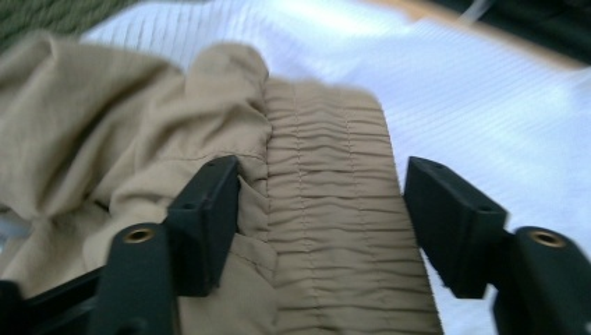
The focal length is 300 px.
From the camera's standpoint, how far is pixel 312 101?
165 millimetres

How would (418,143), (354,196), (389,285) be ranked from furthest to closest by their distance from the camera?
(418,143), (354,196), (389,285)

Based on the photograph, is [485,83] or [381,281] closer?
[381,281]

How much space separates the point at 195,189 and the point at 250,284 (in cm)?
3.4

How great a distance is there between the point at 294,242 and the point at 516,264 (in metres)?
0.065

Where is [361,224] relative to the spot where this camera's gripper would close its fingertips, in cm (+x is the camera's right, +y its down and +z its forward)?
(1.7, 1.5, 0.3)

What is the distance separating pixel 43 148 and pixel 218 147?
0.282 ft

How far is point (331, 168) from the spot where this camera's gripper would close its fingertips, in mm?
24

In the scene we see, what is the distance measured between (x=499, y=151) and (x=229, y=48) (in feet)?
0.709

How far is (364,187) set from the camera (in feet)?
0.422

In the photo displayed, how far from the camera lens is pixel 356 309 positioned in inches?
3.62

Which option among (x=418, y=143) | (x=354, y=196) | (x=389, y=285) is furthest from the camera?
(x=418, y=143)

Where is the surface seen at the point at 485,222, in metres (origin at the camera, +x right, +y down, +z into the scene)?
(0.044, 0.013, 0.070)

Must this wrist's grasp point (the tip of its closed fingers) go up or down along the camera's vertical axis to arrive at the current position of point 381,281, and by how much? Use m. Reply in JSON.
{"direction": "down", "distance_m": 0.030}

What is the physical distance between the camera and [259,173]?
127 mm

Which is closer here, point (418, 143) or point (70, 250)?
point (70, 250)

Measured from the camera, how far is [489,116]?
254 mm

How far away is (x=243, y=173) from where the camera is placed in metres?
0.122

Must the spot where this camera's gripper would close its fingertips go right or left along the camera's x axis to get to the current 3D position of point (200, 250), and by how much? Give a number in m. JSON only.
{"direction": "left", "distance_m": 0.031}

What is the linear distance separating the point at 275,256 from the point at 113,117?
0.409ft

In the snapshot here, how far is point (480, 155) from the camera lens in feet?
0.770

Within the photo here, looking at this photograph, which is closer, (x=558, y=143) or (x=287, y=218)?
(x=287, y=218)

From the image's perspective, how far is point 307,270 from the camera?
99 millimetres

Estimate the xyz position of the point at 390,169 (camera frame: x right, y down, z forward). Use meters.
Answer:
(0.043, 0.001, 0.137)

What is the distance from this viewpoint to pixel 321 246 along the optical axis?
0.107 metres

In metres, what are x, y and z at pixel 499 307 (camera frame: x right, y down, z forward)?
(0.047, 0.032, 0.069)
